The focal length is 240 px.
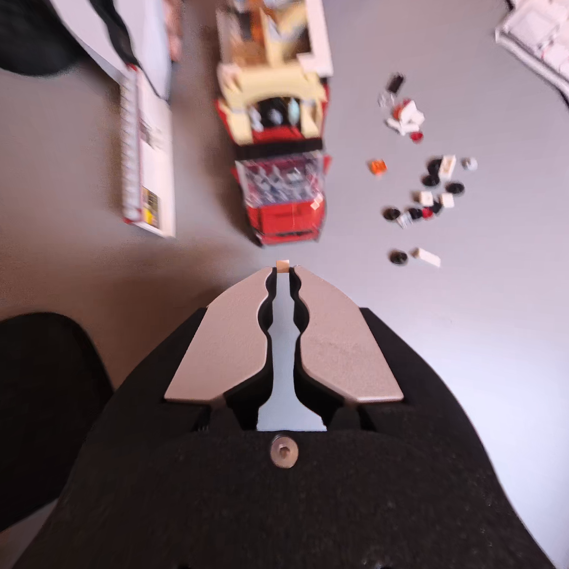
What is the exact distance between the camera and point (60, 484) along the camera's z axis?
0.151 m

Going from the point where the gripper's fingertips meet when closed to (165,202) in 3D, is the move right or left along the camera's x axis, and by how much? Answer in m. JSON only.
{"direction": "left", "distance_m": 0.091}

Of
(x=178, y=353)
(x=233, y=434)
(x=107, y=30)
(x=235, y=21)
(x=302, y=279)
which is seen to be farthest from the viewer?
(x=235, y=21)

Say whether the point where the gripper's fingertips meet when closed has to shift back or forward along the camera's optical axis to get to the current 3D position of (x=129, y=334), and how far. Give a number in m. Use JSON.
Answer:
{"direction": "forward", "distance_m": 0.036}

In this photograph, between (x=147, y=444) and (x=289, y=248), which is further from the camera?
(x=289, y=248)

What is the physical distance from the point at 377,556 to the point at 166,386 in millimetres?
57

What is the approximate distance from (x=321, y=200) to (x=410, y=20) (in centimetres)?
19.8

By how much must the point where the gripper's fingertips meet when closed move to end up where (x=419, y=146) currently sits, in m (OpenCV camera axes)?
(0.108, -0.102, 0.046)

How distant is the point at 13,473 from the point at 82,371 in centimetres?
6.9

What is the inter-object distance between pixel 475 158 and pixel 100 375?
0.327 metres

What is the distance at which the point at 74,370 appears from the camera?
6.39 inches

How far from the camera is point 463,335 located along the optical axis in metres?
0.174

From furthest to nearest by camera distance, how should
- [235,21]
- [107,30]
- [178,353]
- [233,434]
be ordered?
[235,21] → [107,30] → [178,353] → [233,434]

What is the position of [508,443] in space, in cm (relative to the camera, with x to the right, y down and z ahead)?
(15.4, 11.0, 16.4)

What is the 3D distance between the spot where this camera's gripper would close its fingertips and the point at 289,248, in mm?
45

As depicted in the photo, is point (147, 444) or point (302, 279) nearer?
point (147, 444)

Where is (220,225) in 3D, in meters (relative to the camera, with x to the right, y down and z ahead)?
(-0.051, -0.047, 0.189)

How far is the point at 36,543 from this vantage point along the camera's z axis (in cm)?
4.1

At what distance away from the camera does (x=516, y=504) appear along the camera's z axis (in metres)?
0.160

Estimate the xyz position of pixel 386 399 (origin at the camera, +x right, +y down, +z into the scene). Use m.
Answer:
(0.027, 0.031, 0.064)

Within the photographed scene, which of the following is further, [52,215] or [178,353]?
[52,215]

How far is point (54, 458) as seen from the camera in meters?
0.152

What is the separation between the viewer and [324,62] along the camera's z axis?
0.125 meters

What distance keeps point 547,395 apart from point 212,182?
292 mm

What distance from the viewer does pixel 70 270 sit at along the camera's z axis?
187 millimetres

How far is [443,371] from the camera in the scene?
0.171 metres

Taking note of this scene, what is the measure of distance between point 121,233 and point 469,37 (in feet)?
1.081
